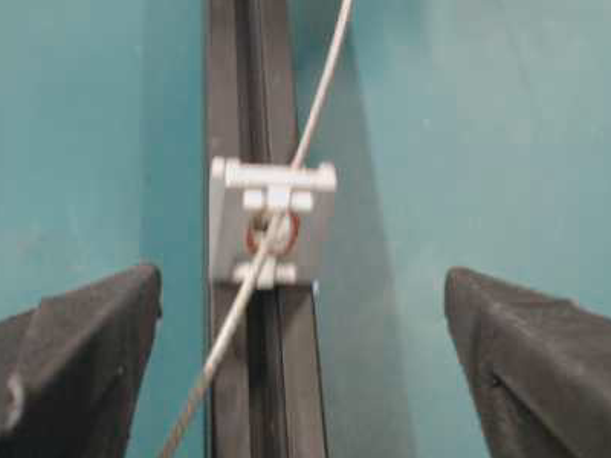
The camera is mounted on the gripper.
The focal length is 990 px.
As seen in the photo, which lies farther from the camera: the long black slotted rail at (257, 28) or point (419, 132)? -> Point (419, 132)
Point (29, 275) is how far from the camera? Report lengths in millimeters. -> 224 mm
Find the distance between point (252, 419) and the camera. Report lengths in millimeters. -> 170 mm
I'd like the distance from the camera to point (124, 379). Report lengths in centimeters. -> 13.3 cm
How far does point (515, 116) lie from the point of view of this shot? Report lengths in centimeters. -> 28.6 cm
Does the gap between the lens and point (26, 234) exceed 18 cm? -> Yes
